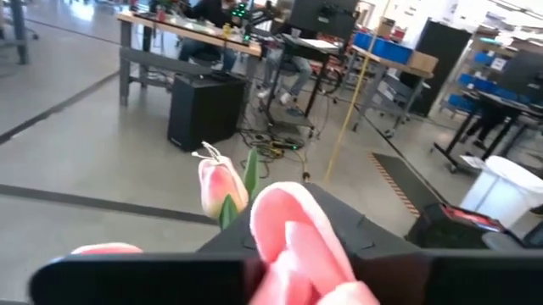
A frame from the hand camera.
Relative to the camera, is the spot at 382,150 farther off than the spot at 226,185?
yes
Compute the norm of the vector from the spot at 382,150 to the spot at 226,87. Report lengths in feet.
7.0 ft
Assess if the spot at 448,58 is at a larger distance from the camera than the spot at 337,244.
yes
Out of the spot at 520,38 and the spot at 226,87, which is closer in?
the spot at 226,87
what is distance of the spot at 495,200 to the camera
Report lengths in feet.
7.0 ft
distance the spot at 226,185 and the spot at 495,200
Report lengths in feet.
8.8 ft
